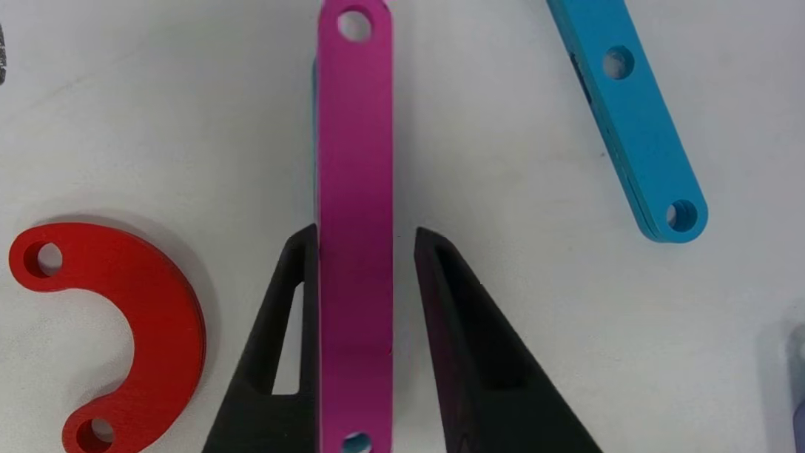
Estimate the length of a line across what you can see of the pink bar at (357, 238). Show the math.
Actual size ≈ 1.9 cm
Endpoints: (320, 238), (392, 238)
Size in pixels = 392 - 320 = 72 px
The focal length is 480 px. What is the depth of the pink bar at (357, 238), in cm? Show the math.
Distance = focal length × actual size / size in pixels = 480 × 1.9 / 72 = 12.7 cm
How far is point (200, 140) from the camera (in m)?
0.140
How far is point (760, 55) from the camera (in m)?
0.154
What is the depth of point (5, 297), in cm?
13.6
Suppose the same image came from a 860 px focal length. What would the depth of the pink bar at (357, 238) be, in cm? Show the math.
Distance = focal length × actual size / size in pixels = 860 × 1.9 / 72 = 22.7 cm
